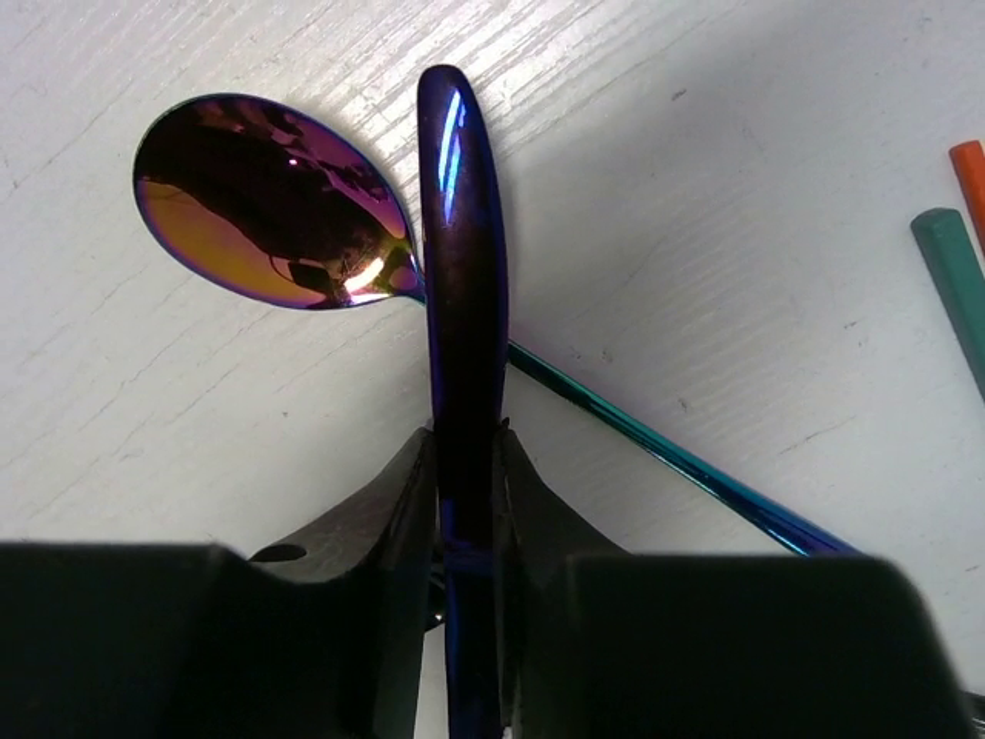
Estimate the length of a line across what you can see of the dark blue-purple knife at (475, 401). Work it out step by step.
Physical span ≈ 1.5 cm
Edges: (433, 403), (501, 400)
Span in the image = √((501 − 433)² + (403 − 400)²) = 68 px
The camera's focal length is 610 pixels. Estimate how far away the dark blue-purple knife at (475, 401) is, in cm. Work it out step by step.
Distance from the camera = focal length × physical span / span in the image = 610 × 1.5 / 68 = 13.5 cm
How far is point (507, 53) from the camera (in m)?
0.122
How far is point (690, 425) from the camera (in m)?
0.147
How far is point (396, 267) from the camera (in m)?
0.132
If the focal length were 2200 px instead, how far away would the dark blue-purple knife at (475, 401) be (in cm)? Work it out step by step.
Distance from the camera = focal length × physical span / span in the image = 2200 × 1.5 / 68 = 48.5 cm
